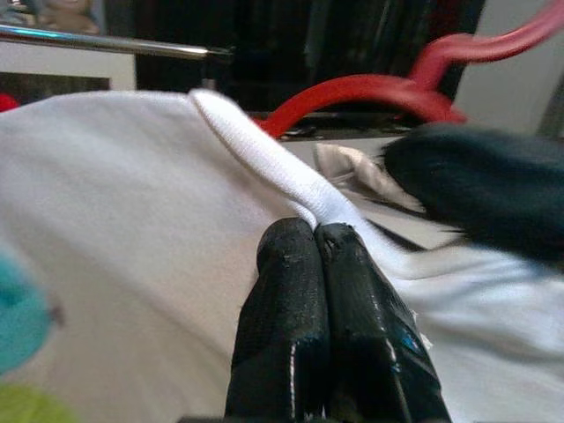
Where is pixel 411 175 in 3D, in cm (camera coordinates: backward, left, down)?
(-9.5, -3.4, -1.0)

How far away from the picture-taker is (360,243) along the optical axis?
3.30 inches

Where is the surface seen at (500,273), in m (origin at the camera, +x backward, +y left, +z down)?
(-0.094, -0.058, 0.016)

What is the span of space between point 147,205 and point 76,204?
39 mm

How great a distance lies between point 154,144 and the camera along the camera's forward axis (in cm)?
11.7

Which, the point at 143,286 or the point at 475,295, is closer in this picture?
the point at 475,295

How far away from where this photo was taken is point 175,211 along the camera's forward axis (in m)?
0.119

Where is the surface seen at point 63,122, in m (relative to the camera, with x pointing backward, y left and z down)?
(-0.133, 0.082, -0.033)

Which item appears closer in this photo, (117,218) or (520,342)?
(520,342)

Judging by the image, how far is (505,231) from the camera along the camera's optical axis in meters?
0.089

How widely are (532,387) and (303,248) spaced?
0.081 meters

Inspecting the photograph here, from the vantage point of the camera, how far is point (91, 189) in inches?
5.28

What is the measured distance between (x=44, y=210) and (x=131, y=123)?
0.065 metres

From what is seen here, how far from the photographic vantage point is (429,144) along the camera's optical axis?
9.2cm

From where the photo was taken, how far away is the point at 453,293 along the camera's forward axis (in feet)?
0.322

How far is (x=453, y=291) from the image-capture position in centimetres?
9.8

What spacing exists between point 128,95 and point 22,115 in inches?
2.18

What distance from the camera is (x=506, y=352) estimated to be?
0.098 meters

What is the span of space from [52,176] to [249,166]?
93 mm

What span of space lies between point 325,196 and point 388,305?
40 millimetres
